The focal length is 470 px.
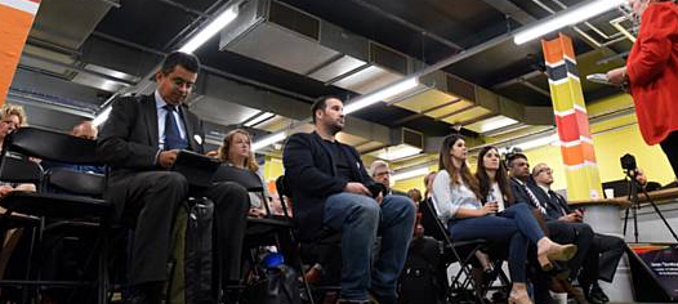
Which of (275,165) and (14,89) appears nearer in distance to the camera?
(14,89)

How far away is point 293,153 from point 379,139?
7.82 meters

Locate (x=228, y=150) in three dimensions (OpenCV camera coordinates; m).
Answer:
(-0.84, -0.01, 3.65)

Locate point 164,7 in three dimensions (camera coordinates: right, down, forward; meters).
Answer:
(-2.28, -1.89, 6.32)

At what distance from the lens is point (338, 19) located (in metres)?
6.53

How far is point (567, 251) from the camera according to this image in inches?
92.4

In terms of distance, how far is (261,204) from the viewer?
3666 mm

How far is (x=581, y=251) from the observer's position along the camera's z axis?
3066mm

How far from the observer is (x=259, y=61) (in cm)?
709

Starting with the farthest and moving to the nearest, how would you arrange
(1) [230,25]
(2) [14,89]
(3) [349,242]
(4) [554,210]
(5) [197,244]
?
(2) [14,89] > (1) [230,25] > (4) [554,210] > (3) [349,242] > (5) [197,244]

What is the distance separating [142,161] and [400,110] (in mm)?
8201

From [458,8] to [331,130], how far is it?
4421 mm

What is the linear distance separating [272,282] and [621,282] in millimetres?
3006

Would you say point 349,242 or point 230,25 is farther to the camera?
point 230,25

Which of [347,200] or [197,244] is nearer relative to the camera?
[197,244]

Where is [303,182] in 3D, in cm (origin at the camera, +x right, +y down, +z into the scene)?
(-17, 14, 227)

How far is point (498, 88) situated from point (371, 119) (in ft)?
9.02

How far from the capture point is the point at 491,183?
3.12 m

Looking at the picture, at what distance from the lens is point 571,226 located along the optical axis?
122 inches

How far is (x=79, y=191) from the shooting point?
8.06ft

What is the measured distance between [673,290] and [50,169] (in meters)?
4.01

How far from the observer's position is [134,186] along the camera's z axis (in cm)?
165

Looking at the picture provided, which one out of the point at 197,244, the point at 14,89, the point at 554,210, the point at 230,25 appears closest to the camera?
the point at 197,244
